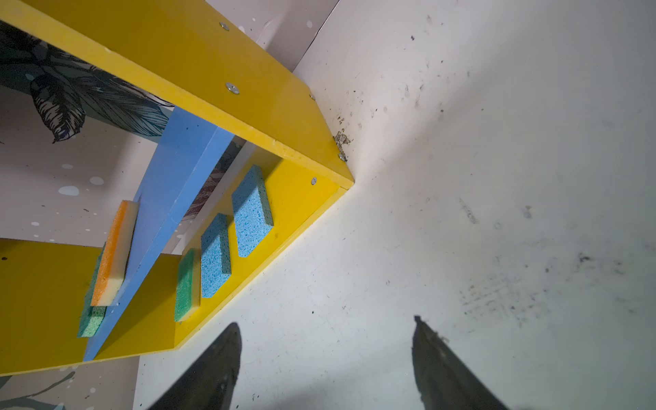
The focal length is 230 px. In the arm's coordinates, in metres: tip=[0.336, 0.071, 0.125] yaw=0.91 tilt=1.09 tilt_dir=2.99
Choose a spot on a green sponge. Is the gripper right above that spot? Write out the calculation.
Green sponge: at (188, 292)
Where the gripper would land: (429, 322)
Error right in the image ~ -0.426 m
Error up in the image ~ 0.039 m
Image right, in the arm's axes = (cos(yaw), sin(yaw)) = (cos(0.91), sin(0.91)) = (0.614, 0.790)
Image up, in the arm's axes = (-sin(yaw), cos(yaw)) = (-0.790, 0.614)
Move = error right * image right + error up * image up = -0.426 * (0.614, 0.790) + 0.039 * (-0.790, 0.614) = (-0.292, -0.313) m
New position = tip + move = (0.336, 0.071) + (-0.292, -0.313) = (0.044, -0.242) m
Length of the move = sqrt((-0.292)**2 + (-0.313)**2) = 0.428 m
Lined up (within 0.02 m)? 0.428 >= 0.02, so no
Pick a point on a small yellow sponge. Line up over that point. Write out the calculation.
Small yellow sponge: at (119, 238)
Where the gripper would land: (429, 322)
Error right in the image ~ -0.323 m
Error up in the image ~ 0.091 m
Image right, in the arm's axes = (cos(yaw), sin(yaw)) = (cos(0.91), sin(0.91)) = (0.614, 0.790)
Image up, in the arm's axes = (-sin(yaw), cos(yaw)) = (-0.790, 0.614)
Move = error right * image right + error up * image up = -0.323 * (0.614, 0.790) + 0.091 * (-0.790, 0.614) = (-0.270, -0.199) m
New position = tip + move = (0.336, 0.071) + (-0.270, -0.199) = (0.066, -0.128) m
Length of the move = sqrt((-0.270)**2 + (-0.199)**2) = 0.335 m
Lined up before moving (within 0.02 m)? 0.335 >= 0.02, so no
